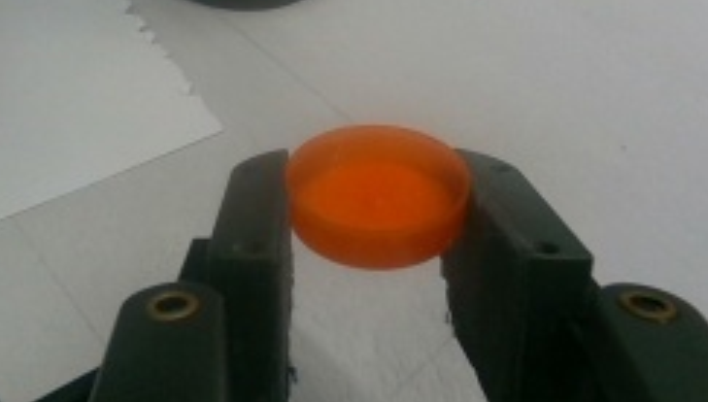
measured depth of the point at x=231, y=45 - 0.201 meters.
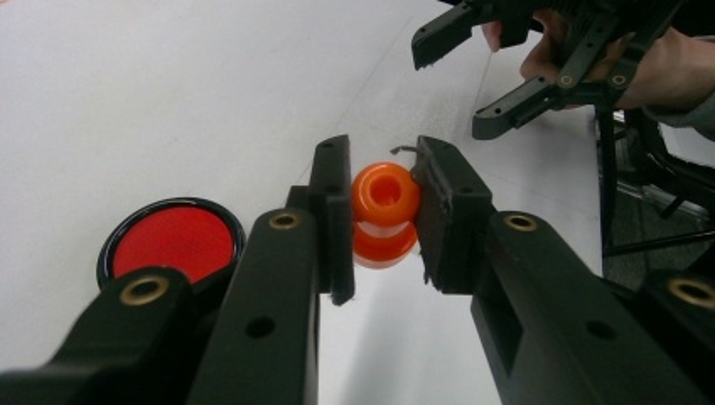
measured depth of the point at x=543, y=191 - 0.265 meters.
